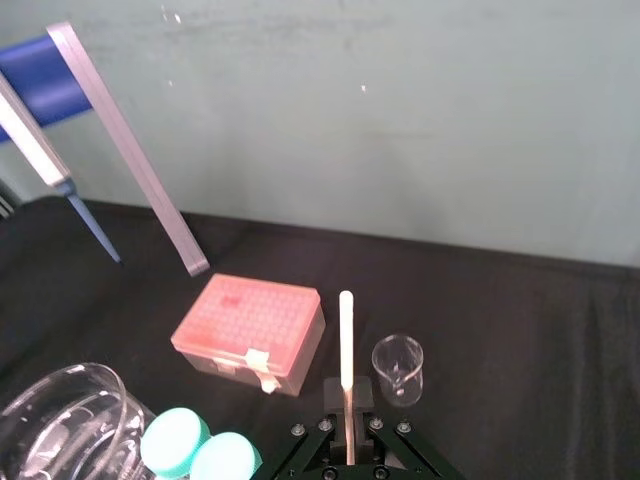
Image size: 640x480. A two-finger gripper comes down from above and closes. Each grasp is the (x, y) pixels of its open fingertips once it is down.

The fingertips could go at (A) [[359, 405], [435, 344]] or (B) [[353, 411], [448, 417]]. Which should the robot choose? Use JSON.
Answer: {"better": "A", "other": "slips"}

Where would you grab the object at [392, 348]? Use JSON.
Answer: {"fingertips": [[362, 377], [436, 371]]}

